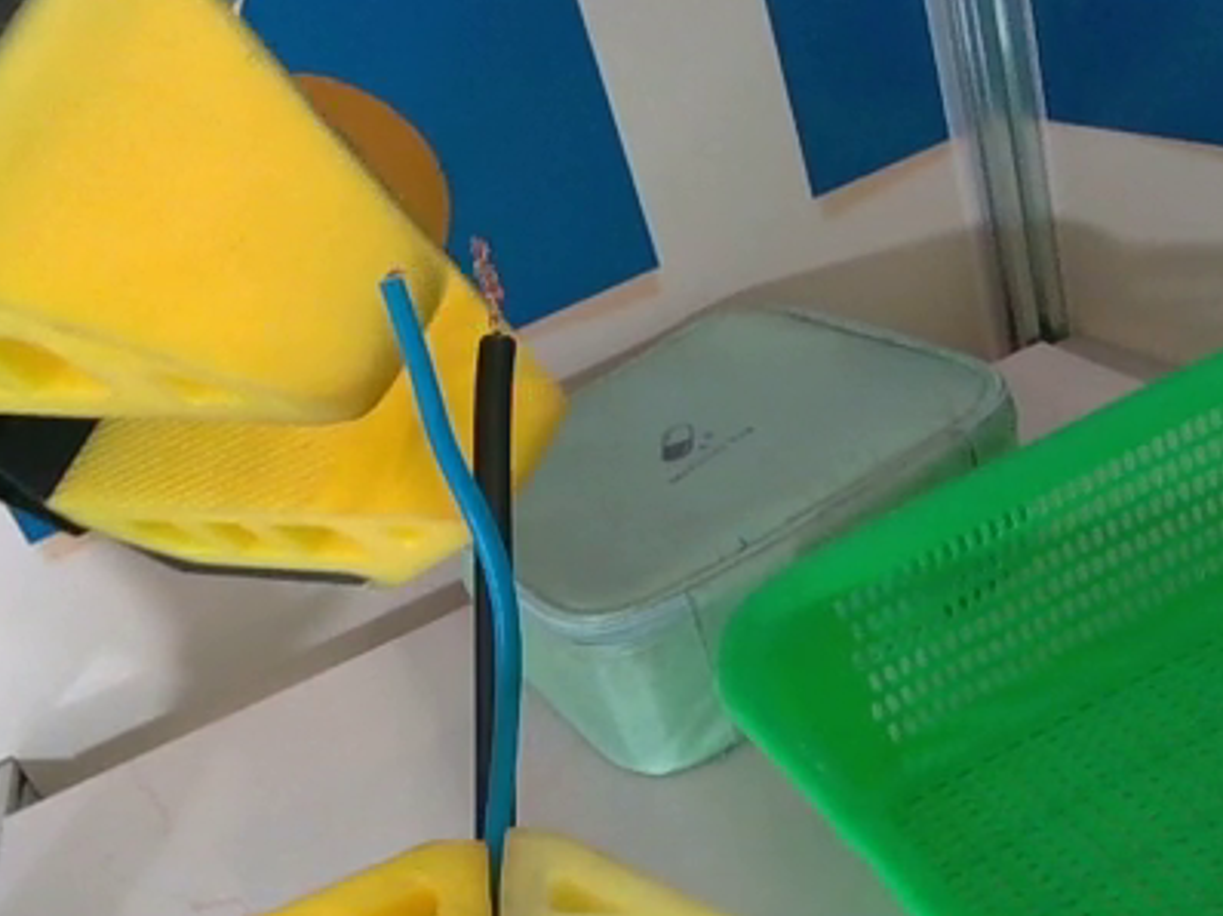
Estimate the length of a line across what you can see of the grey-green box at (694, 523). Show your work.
Physical size ≈ 26.7 cm
Edge pixels: (539, 690), (877, 329)
Apparent size = √((877 - 539)² + (690 - 329)²) = 495 px
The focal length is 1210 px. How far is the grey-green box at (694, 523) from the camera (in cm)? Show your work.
Distance = focal length · physical size / apparent size = 1210 · 26.7 / 495 = 65.3 cm
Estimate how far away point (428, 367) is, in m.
0.090
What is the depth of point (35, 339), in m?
0.086
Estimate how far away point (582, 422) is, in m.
0.687
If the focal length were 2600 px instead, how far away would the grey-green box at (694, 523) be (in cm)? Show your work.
Distance = focal length · physical size / apparent size = 2600 · 26.7 / 495 = 140.2 cm
